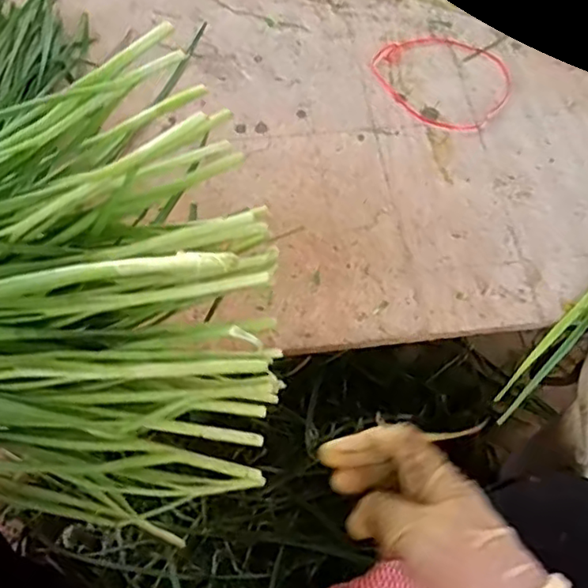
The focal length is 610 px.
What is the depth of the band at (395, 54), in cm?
59.1
